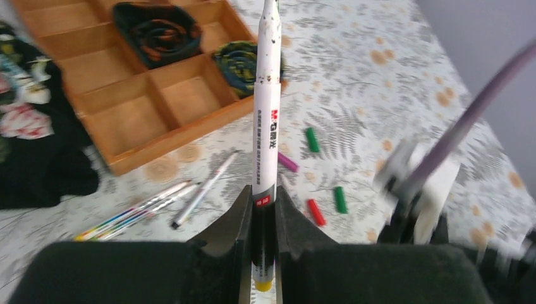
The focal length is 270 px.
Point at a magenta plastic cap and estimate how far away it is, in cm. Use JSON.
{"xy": [287, 162], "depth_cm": 40.6}
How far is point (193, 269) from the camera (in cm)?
3.2
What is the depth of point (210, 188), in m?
0.361
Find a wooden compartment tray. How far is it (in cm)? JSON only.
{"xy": [190, 135], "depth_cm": 35.3}
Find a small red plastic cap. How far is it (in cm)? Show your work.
Location: (315, 212)
Opposite edges: (308, 199), (322, 226)
Size in the image = √((322 − 308)² + (226 − 199)²) = 30 px
Real size ≈ 4.3 cm
Distance from the camera = focal length × real size / size in the image = 270 × 4.3 / 30 = 38.7 cm
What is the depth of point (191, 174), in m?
0.358
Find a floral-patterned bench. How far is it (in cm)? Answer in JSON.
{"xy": [366, 88], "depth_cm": 53.8}
